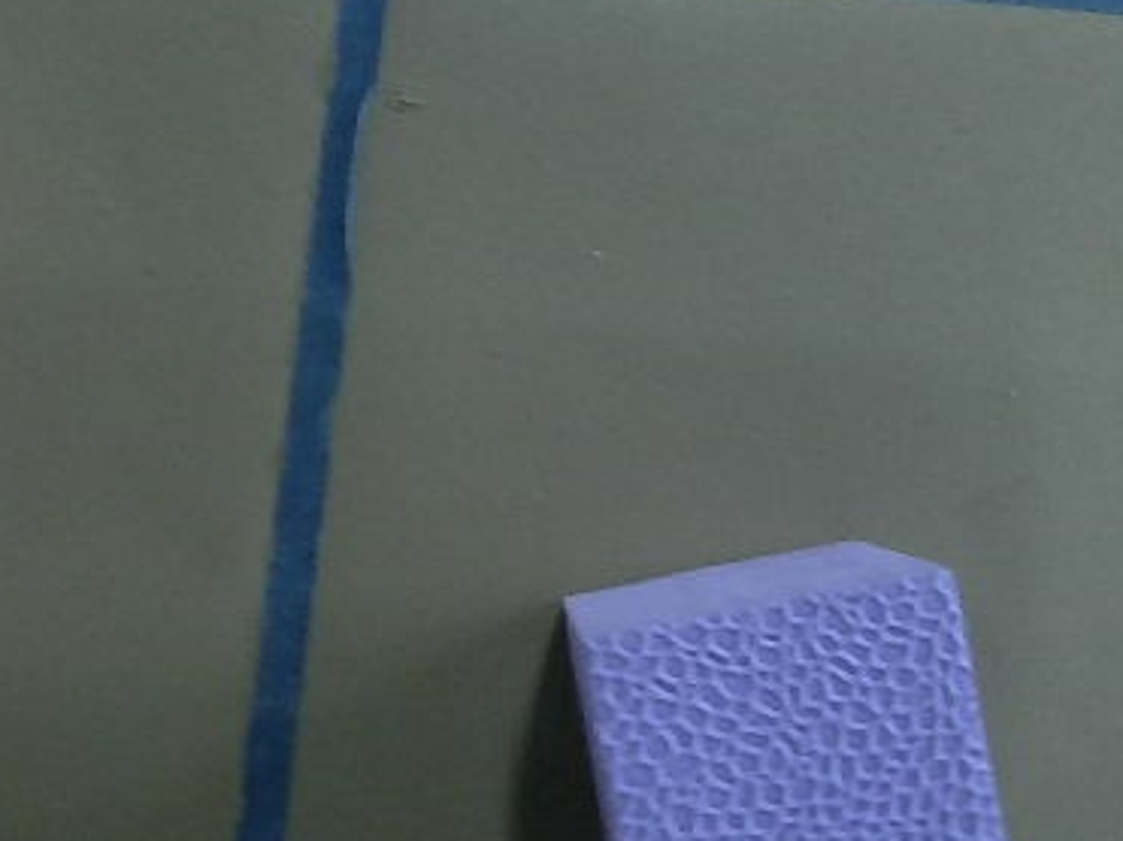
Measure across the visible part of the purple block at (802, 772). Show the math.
Physical size ≈ 6.1 cm
Edge pixels: (605, 811), (985, 736)
Size in the image = sqrt((985 - 605)^2 + (811 - 736)^2) = 387 px
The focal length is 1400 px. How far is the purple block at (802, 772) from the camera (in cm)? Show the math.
Depth = focal length * physical size / size in the image = 1400 * 6.1 / 387 = 22.1 cm
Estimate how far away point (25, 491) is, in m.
0.283
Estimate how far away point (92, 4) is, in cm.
29.0
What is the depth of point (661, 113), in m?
0.288
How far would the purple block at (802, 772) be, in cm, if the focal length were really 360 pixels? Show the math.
Depth = focal length * physical size / size in the image = 360 * 6.1 / 387 = 5.7 cm
